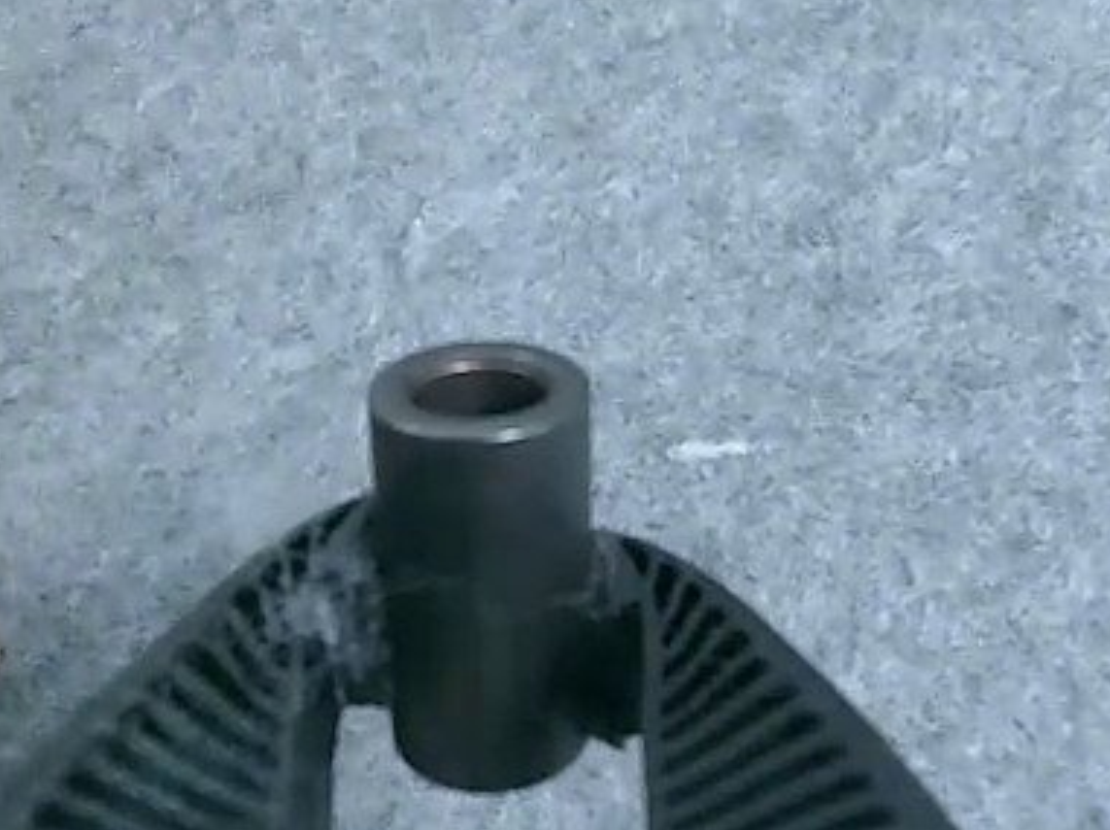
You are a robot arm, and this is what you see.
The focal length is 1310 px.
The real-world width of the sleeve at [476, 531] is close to 19 millimeters.
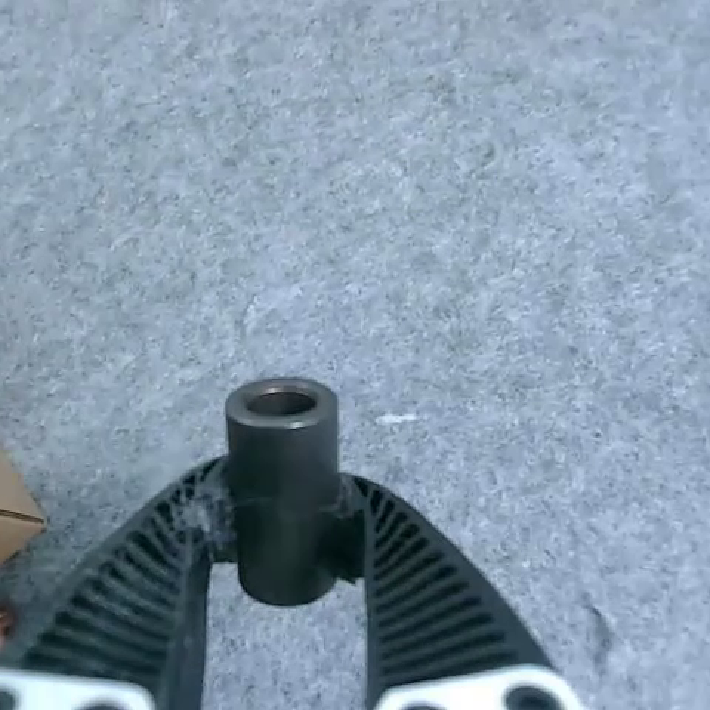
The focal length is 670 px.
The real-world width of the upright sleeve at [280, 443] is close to 18 millimeters.
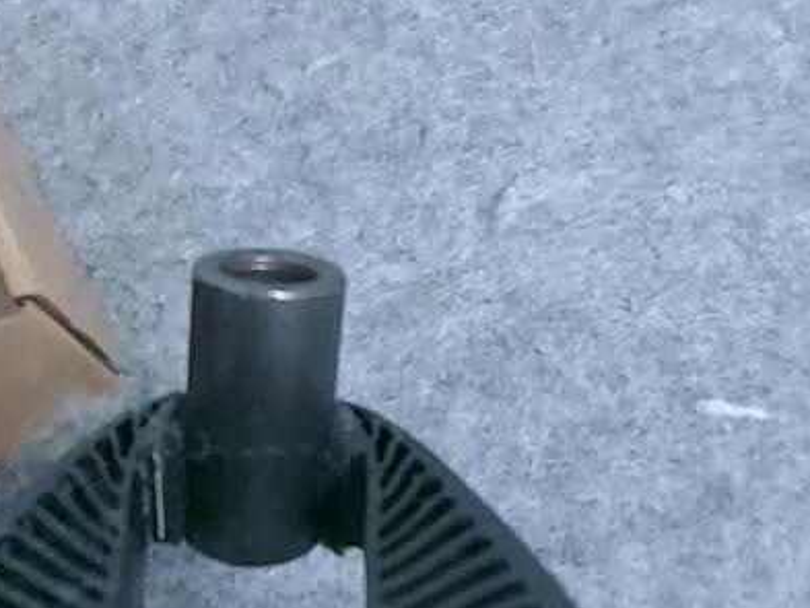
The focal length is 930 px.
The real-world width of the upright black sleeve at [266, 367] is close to 18 millimeters.
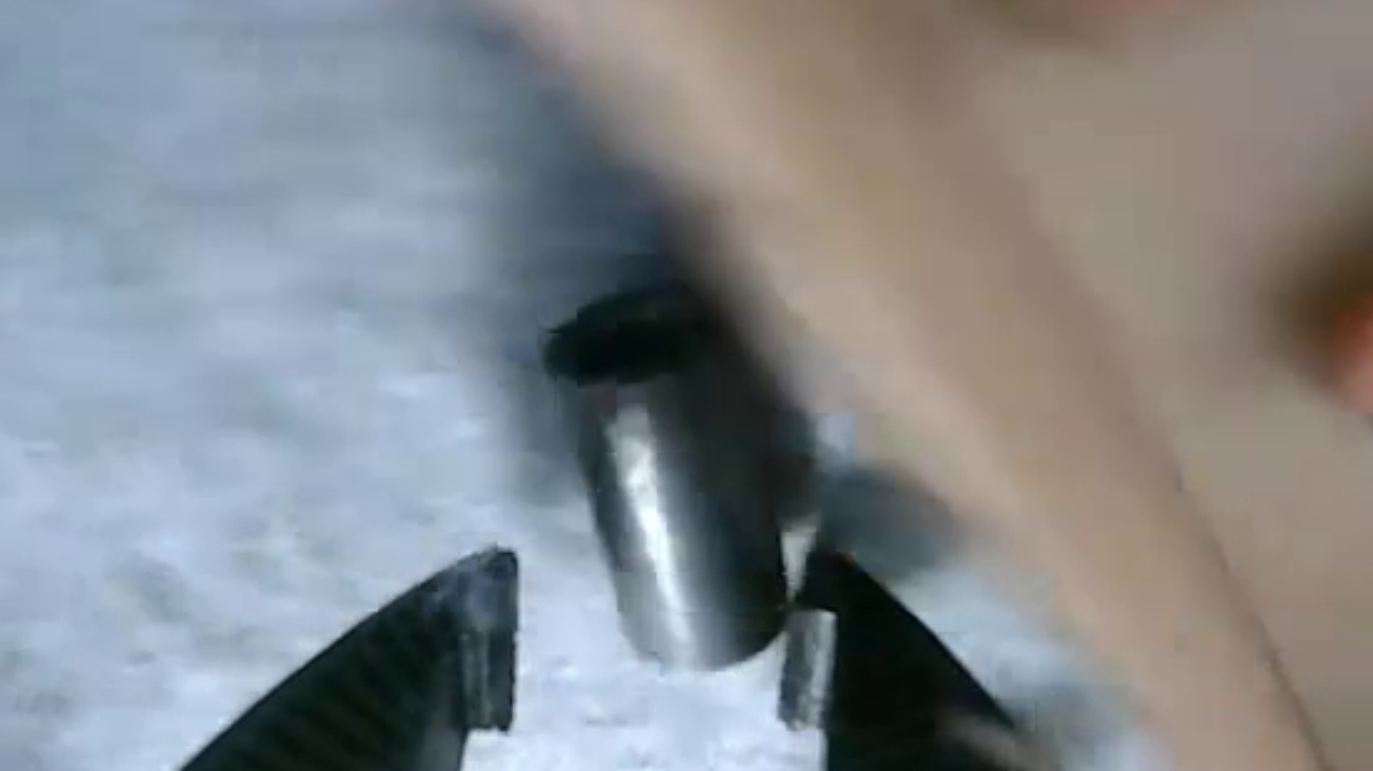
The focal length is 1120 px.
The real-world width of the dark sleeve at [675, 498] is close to 20 millimeters.
